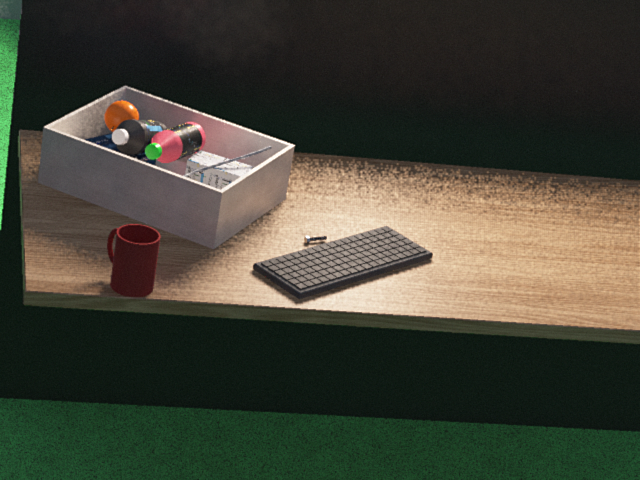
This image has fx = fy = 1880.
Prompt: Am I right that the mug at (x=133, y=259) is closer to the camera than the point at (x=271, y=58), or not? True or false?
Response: true

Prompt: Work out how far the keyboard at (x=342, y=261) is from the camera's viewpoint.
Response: about 357 centimeters

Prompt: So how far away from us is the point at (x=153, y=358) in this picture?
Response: about 442 centimeters

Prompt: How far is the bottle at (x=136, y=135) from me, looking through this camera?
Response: about 368 centimeters

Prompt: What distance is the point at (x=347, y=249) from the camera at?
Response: about 362 centimeters

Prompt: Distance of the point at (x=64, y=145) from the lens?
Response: about 364 centimeters

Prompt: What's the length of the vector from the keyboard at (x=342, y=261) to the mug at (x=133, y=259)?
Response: about 45 centimeters

